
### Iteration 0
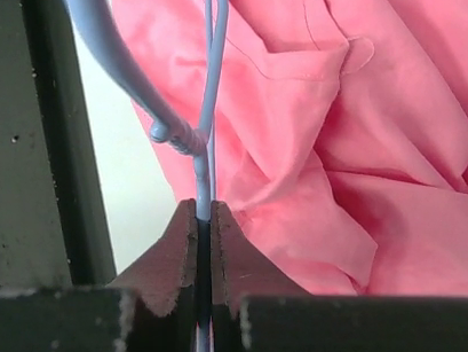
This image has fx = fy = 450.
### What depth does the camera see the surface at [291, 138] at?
About 23.7cm

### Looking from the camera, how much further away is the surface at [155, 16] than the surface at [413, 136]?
About 5.1cm

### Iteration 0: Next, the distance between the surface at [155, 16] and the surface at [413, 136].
About 18.2cm


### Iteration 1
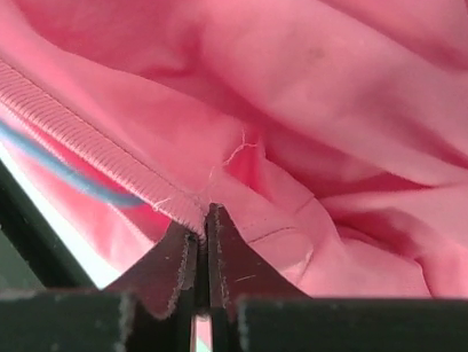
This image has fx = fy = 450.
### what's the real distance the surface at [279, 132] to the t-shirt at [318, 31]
About 5.0cm

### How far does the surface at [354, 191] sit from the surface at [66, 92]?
About 13.2cm

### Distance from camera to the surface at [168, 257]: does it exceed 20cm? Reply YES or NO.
NO


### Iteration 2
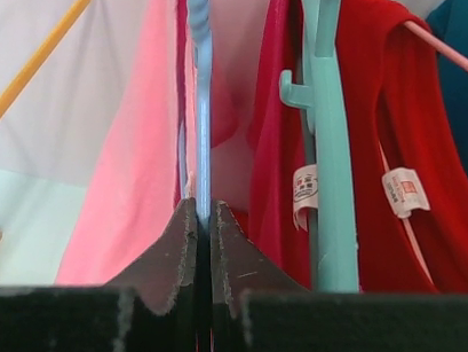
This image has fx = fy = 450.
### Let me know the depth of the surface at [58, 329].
About 3.2cm

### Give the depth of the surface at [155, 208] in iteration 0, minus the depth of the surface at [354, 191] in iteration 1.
13.4cm

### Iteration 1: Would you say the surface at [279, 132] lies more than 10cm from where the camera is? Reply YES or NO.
YES

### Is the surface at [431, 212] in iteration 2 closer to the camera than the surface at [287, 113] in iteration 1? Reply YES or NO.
NO

